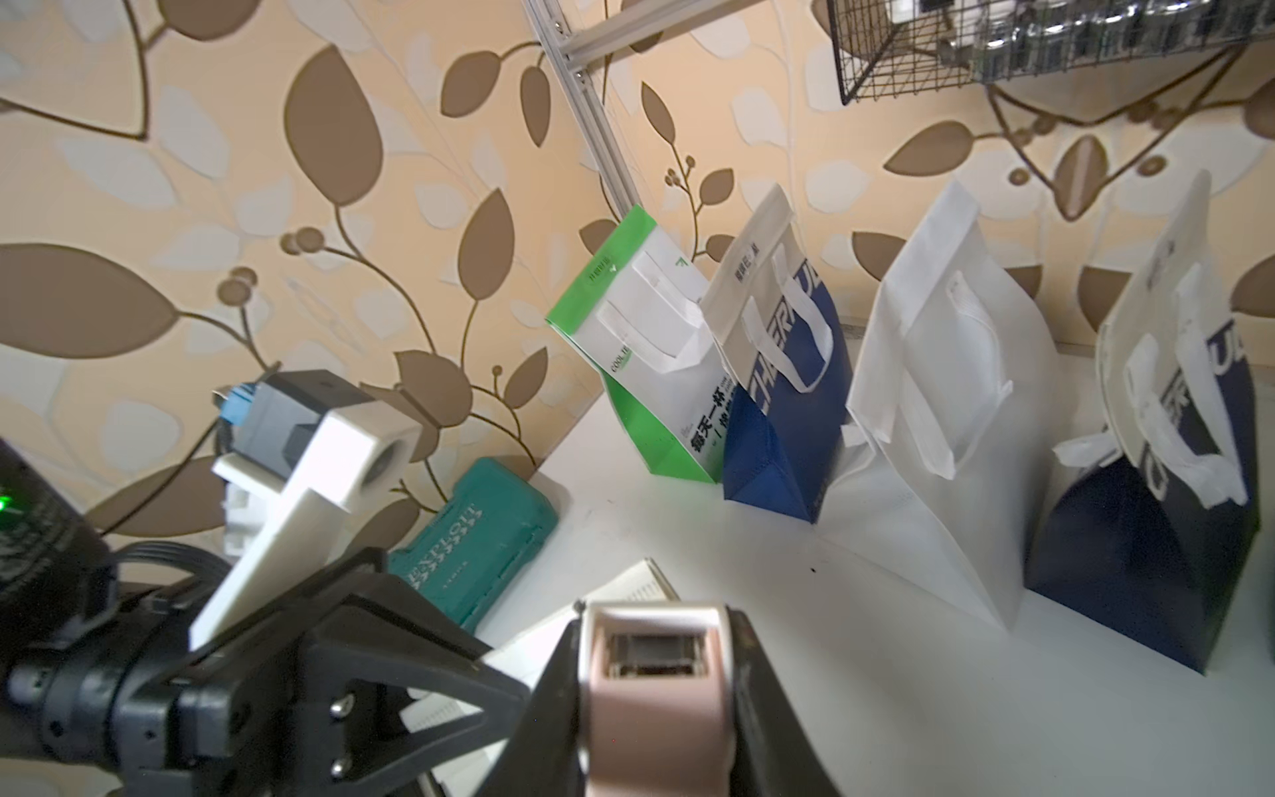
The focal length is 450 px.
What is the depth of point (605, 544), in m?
0.577
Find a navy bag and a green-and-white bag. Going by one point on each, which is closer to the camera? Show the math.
Navy bag: pixel (767, 308), depth ≈ 42.1 cm
Green-and-white bag: pixel (626, 313), depth ≈ 49.8 cm
Depths: 42.1 < 49.8
Closer: navy bag
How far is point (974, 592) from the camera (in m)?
0.370
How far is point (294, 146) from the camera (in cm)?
48.5
